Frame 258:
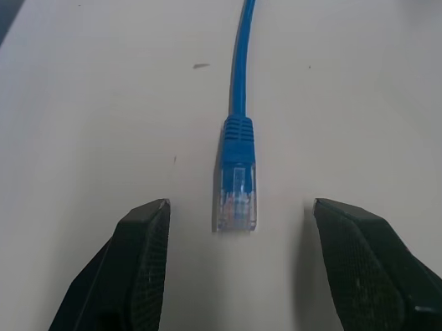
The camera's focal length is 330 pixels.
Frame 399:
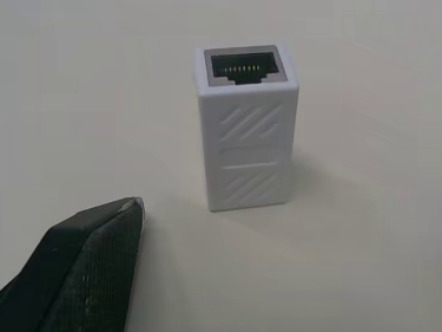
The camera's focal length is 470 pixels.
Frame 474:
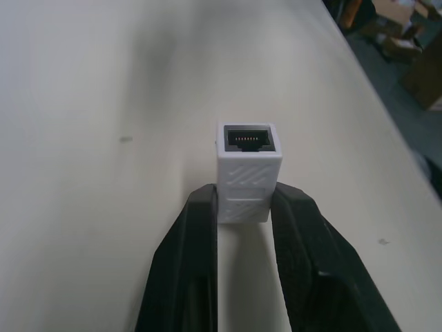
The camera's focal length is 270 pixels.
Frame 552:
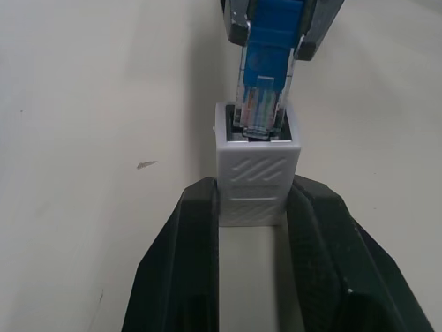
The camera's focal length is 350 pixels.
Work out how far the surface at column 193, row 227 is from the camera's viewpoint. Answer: 7.1 centimetres
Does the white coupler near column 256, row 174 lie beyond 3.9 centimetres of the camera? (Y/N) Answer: Y
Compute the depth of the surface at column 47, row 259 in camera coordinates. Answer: 10.2 centimetres
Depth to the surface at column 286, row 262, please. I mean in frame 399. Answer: 10.0 centimetres
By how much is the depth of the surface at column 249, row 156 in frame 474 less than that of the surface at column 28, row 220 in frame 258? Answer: 2.0 centimetres
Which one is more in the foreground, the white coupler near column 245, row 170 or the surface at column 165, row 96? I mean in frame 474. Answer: the white coupler near column 245, row 170
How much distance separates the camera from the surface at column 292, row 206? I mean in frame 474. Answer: 7.5 centimetres
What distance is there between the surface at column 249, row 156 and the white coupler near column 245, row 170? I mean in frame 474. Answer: 0.5 centimetres
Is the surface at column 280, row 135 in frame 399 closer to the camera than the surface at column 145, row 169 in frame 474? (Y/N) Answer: Y
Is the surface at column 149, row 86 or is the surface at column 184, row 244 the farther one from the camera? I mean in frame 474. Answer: the surface at column 149, row 86
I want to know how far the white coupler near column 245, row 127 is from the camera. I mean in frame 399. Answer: 9.3 centimetres
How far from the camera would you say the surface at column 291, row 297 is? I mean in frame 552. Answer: 9.1 centimetres
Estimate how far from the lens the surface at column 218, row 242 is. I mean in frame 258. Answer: 10.0 centimetres
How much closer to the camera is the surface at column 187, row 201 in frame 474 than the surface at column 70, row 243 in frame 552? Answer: 2.5 centimetres
